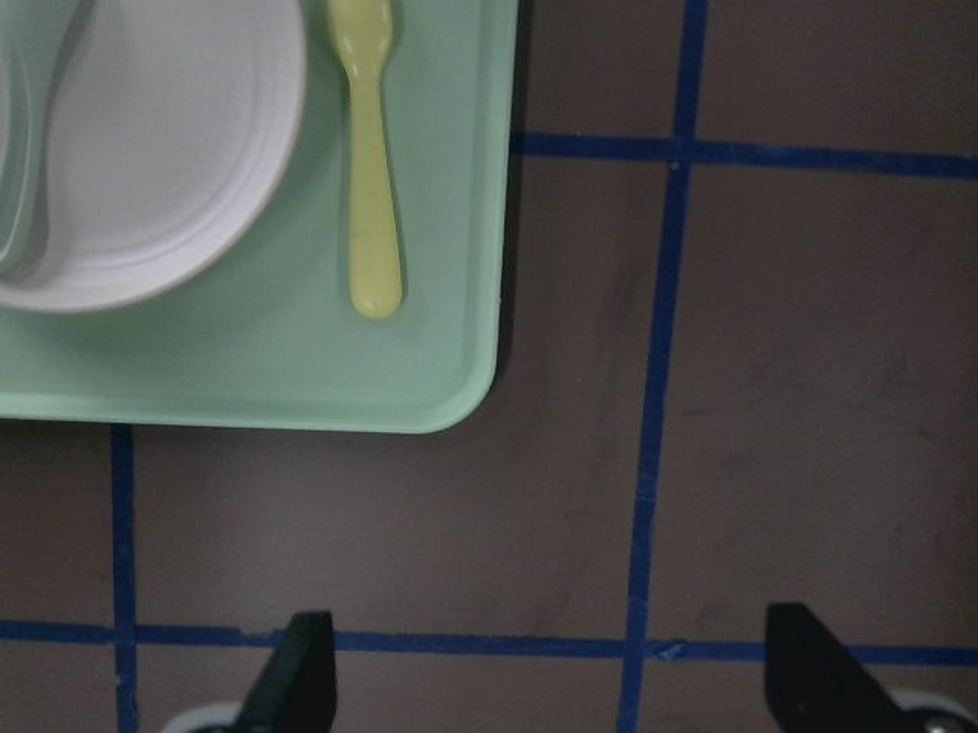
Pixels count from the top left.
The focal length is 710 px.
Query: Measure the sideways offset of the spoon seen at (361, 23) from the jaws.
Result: 68 millimetres left.
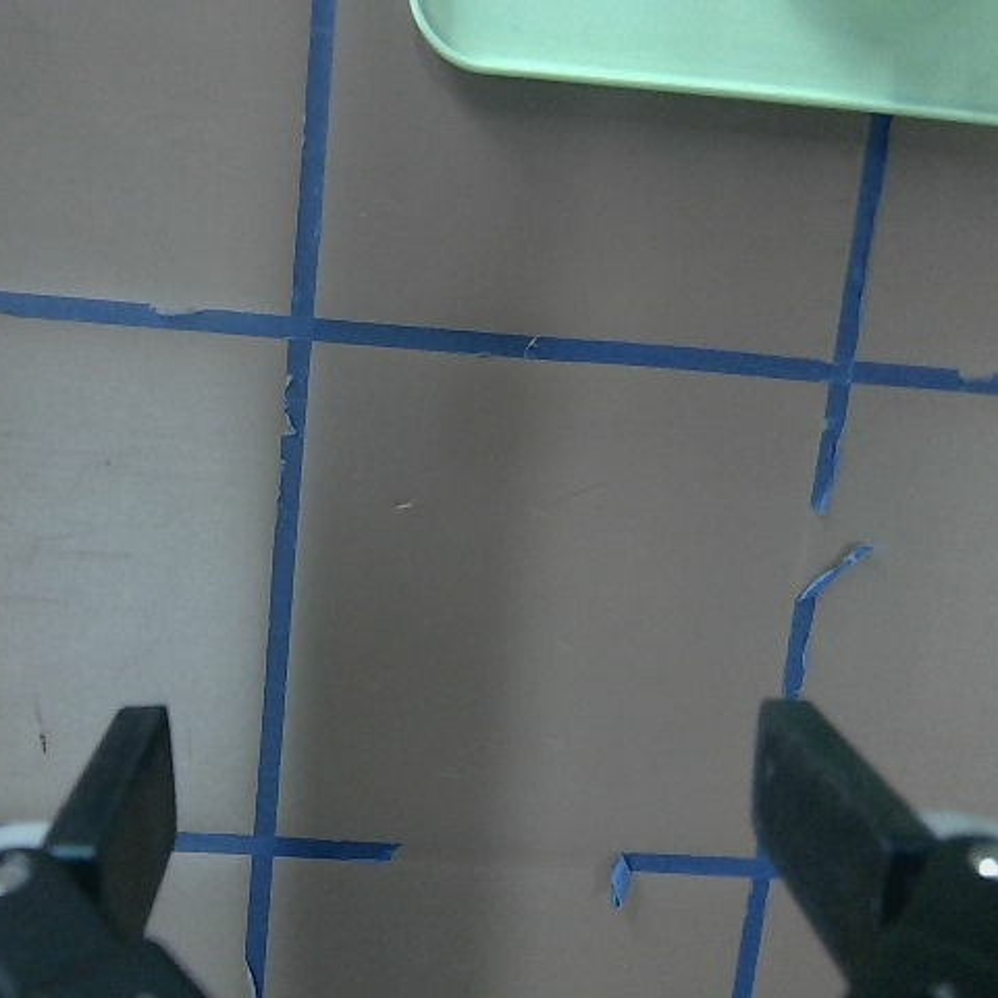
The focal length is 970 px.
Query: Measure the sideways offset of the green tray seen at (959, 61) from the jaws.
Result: 222 millimetres right.
